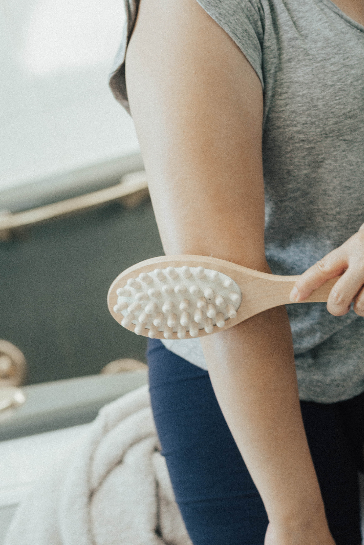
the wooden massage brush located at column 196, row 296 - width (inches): 2.6
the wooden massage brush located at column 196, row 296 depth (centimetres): 42.5
